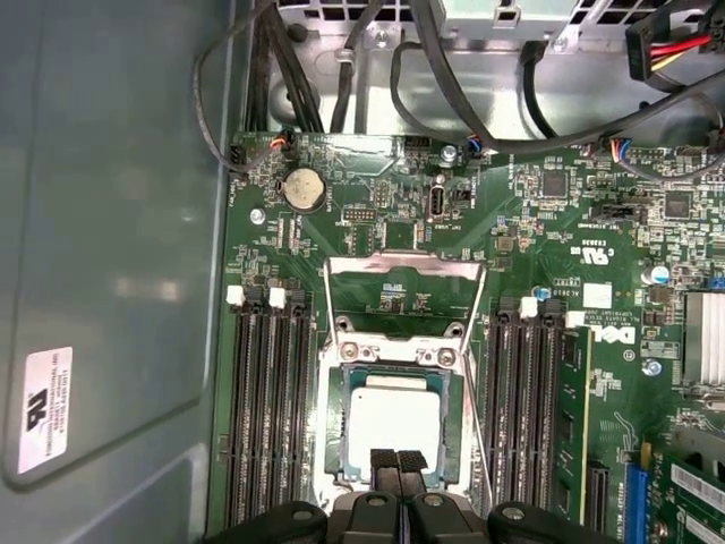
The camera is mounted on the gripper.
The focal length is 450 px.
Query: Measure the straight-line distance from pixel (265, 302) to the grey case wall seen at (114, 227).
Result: Estimated: 83 mm.
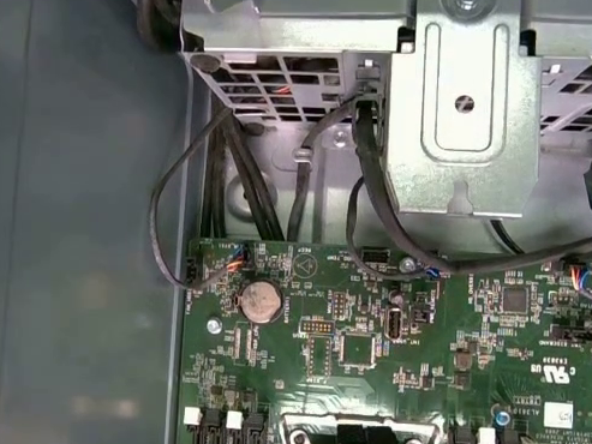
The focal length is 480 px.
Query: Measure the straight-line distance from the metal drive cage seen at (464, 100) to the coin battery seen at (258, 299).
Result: Estimated: 132 mm.
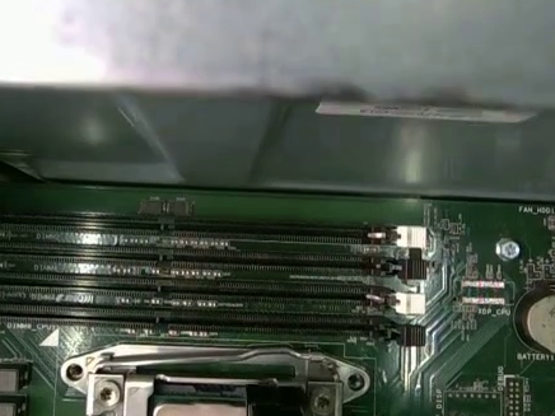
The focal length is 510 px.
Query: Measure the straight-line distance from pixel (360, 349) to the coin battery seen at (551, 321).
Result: Estimated: 64 mm.
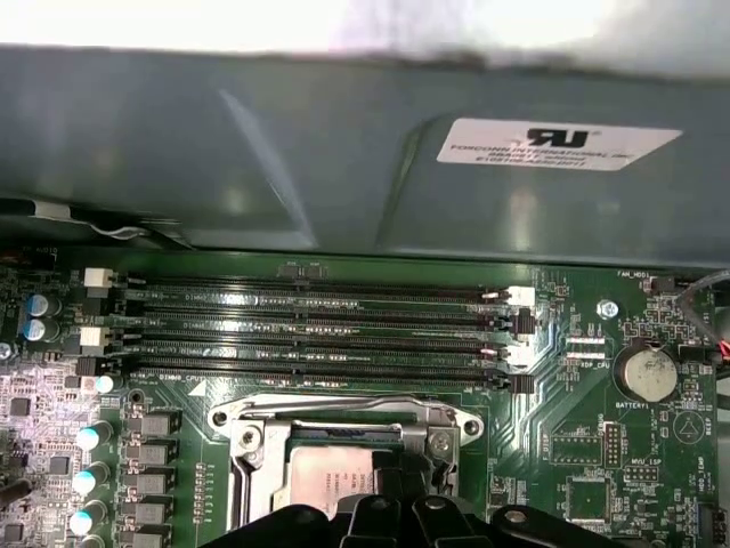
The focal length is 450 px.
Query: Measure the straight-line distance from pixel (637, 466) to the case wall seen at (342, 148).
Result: Estimated: 173 mm.
